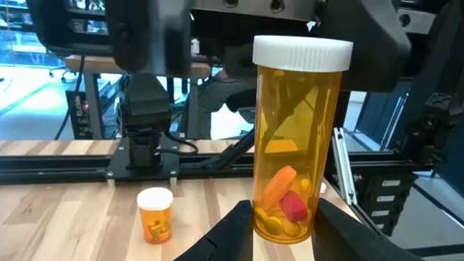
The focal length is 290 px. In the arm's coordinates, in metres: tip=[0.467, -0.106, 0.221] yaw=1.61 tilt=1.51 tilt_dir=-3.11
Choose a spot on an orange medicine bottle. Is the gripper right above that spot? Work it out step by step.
Orange medicine bottle: pixel (293, 134)
Where the gripper would land: below the image
Error right in the image: about -0.002 m
Error up in the image: about -0.015 m (as if seen from straight overhead; perspective puts the point's pixel above the landing spot)
Image right, in the arm's axes = (cos(yaw), sin(yaw)) = (cos(1.61), sin(1.61)) = (-0.039, 0.999)
Image up, in the arm's axes = (-sin(yaw), cos(yaw)) = (-0.999, -0.039)
Move = error right * image right + error up * image up = -0.002 * (-0.039, 0.999) + (-0.015) * (-0.999, -0.039) = (0.015, -0.001) m
Goal = tip + move = (0.467, -0.106) + (0.015, -0.001) = (0.482, -0.107) m
Distance to move = sqrt(0.015^2 + (-0.001)^2) = 0.015 m
Lined up (within 0.02 m)? 0.015 < 0.02, so yes
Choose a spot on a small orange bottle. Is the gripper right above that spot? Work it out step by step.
Small orange bottle: pixel (155, 214)
Where the gripper would land: below the image
Error right in the image: about -0.123 m
Error up in the image: about 0.223 m
Image right, in the arm's axes = (cos(yaw), sin(yaw)) = (cos(1.61), sin(1.61)) = (-0.039, 0.999)
Image up, in the arm's axes = (-sin(yaw), cos(yaw)) = (-0.999, -0.039)
Move = error right * image right + error up * image up = -0.123 * (-0.039, 0.999) + 0.223 * (-0.999, -0.039) = (-0.218, -0.132) m
Goal = tip + move = (0.467, -0.106) + (-0.218, -0.132) = (0.249, -0.238) m
Distance to move = sqrt((-0.218)^2 + (-0.132)^2) = 0.255 m
Lined up (within 0.02 m)? 0.255 >= 0.02, so no
